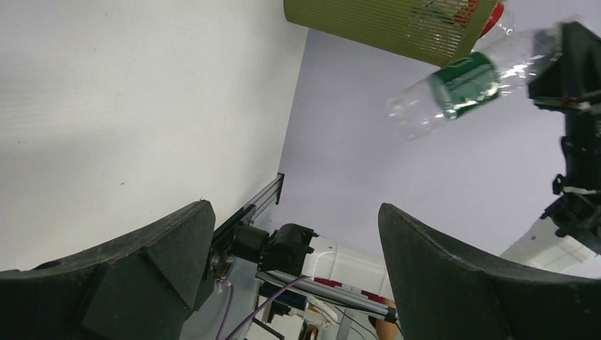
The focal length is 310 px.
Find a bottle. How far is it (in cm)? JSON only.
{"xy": [485, 76], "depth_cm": 34.1}
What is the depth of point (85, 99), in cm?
20.5
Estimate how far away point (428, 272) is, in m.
0.09
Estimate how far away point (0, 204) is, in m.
0.17
